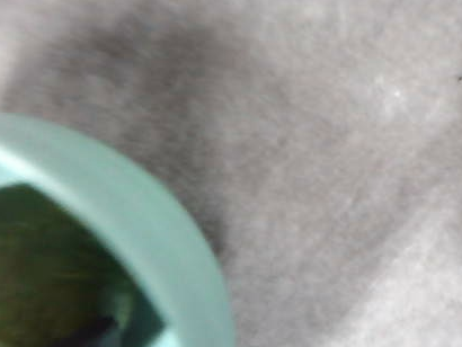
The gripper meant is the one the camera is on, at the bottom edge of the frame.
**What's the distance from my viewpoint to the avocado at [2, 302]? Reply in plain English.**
The camera is separated from the avocado at [2, 302] by 110 mm.

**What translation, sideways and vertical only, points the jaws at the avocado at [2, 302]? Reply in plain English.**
The end effector points straight at the avocado at [2, 302] after shifting 66 mm left and 14 mm up.

